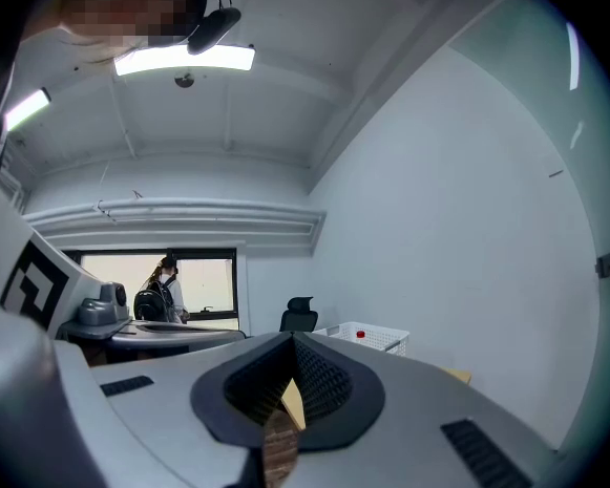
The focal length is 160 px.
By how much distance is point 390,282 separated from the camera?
1.122 meters

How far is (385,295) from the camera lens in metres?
1.145

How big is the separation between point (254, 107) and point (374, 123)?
4.782 feet

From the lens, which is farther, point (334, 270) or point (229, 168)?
point (229, 168)

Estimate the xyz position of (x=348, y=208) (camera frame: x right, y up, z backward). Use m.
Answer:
(0.437, 0.364, -1.579)

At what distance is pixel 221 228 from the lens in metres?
1.798

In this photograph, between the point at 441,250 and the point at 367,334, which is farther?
the point at 441,250

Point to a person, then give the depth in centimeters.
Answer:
(163,289), 150.5 centimeters

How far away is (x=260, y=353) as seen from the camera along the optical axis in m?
0.070

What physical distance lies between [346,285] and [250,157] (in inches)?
86.19

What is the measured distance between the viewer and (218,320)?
5.660 ft

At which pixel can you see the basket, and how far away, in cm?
(369, 338), 68.0 cm

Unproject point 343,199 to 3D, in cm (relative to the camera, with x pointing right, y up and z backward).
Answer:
(41.3, 46.9, -164.6)

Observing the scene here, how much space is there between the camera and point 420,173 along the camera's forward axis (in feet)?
2.992

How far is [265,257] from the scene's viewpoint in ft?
6.395

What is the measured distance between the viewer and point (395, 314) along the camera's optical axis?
1.049 m

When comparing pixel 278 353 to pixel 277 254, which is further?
pixel 277 254

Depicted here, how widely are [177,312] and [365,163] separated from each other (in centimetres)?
266.5

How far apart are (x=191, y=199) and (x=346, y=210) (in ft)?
5.027
